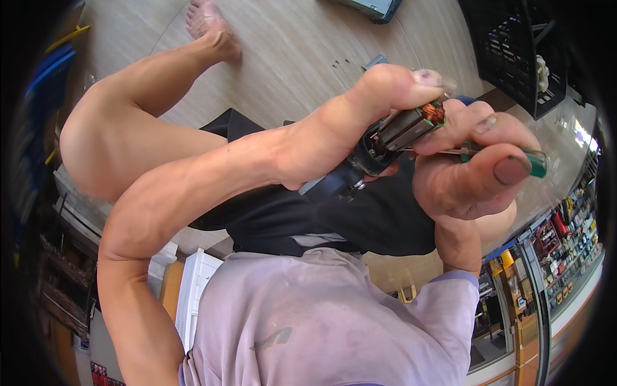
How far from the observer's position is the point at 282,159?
0.120 m

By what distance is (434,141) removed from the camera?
9.5 centimetres

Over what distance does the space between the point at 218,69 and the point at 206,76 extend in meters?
0.042

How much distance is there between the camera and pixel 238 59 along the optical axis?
39.1cm

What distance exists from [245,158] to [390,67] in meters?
0.103

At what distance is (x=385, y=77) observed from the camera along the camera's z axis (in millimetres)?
70

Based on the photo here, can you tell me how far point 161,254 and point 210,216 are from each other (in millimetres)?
1126

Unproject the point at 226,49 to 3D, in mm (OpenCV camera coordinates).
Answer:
(-190, -338, 322)

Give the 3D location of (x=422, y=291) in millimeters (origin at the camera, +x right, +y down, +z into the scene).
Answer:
(189, 156, 263)

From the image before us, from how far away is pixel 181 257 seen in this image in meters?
1.125

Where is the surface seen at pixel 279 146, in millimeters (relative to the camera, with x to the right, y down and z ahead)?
(-19, -33, 122)

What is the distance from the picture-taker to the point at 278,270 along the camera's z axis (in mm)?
271

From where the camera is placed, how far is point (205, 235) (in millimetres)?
1084

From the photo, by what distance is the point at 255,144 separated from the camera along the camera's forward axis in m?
0.127

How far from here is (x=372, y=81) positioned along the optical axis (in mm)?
73
